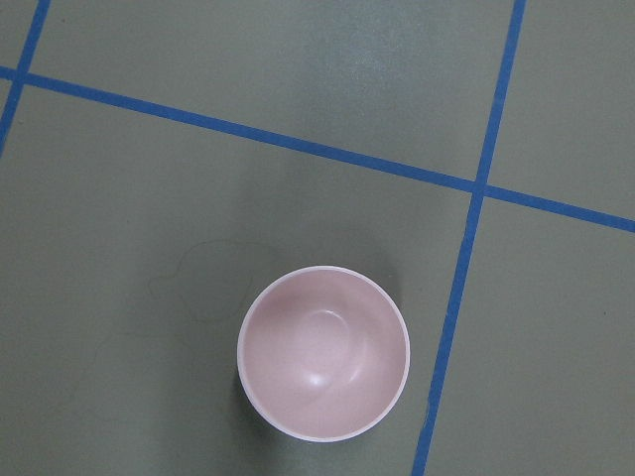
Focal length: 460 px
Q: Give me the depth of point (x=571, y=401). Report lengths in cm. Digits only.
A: 38.5
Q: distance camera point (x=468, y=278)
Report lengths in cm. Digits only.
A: 39.1
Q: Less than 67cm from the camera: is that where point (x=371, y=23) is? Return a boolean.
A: true
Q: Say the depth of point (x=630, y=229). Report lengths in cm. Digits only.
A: 39.8
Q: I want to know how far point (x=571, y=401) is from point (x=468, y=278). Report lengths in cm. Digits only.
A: 13.4
